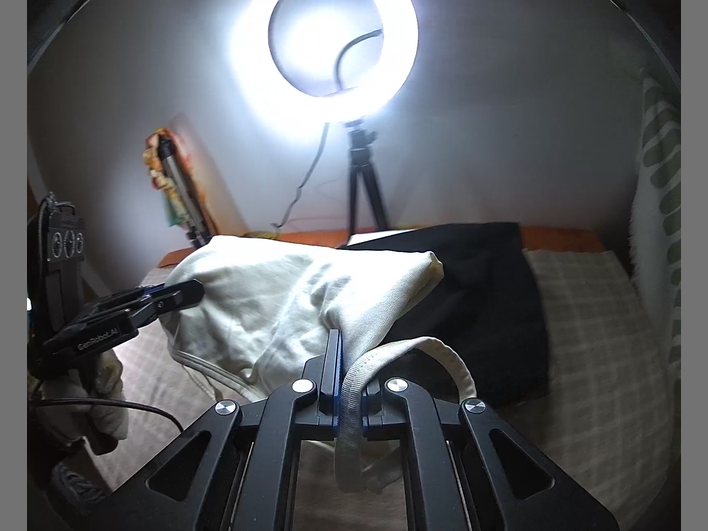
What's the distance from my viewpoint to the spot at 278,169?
It's roughly 16.4in from the lens.
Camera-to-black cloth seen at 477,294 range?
It's about 8.4in away.
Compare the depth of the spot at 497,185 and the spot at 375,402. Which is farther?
the spot at 497,185
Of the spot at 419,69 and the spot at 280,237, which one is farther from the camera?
It's the spot at 280,237.
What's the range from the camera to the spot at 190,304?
6.3in or so.
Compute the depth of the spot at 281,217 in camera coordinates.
I'd estimate 19.5in.
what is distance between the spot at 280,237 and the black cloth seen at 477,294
Roughly 16.0in in a straight line.
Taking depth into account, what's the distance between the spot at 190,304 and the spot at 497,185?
The distance is about 17.9in.
